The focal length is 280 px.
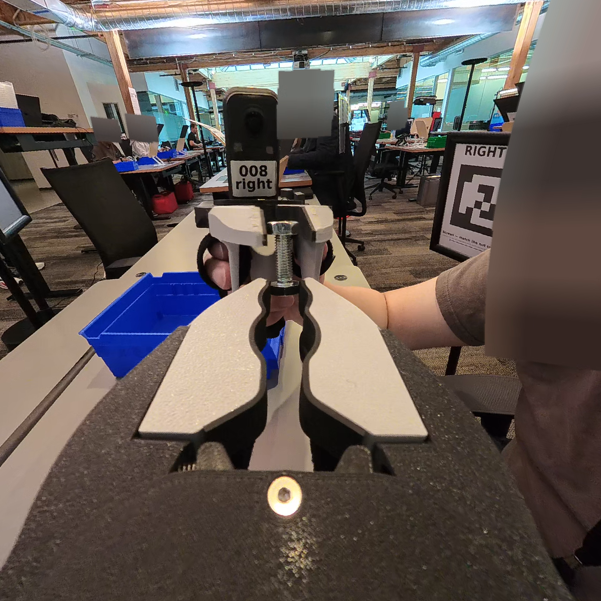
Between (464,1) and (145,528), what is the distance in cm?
688.6

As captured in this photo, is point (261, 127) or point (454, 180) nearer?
point (261, 127)

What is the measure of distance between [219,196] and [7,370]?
1.69 meters

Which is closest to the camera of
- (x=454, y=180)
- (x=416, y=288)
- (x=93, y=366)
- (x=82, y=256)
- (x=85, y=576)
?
(x=85, y=576)

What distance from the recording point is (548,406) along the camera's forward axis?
316 millimetres

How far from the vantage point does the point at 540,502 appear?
322 millimetres

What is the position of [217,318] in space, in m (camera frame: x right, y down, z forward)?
(-0.030, 0.006, 0.097)

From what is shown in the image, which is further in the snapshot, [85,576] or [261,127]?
[261,127]

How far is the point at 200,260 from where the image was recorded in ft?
0.73

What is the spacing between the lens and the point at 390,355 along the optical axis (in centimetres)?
8.7

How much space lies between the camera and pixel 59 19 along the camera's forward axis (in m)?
3.89

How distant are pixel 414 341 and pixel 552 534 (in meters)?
0.23

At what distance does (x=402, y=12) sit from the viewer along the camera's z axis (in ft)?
15.63

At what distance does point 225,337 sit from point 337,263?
84.5 centimetres

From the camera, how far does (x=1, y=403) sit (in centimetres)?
41.8

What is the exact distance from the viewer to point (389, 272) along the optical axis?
2.37 metres

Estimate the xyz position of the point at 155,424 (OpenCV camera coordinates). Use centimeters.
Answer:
(-3.3, 2.9, 6.3)

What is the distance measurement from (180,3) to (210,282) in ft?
20.70

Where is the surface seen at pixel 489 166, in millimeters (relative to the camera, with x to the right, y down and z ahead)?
(416, -297, 640)

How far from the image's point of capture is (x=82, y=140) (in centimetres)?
230.1

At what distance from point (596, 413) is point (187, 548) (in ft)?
1.24

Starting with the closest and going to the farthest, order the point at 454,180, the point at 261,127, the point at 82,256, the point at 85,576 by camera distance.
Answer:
the point at 85,576
the point at 261,127
the point at 454,180
the point at 82,256
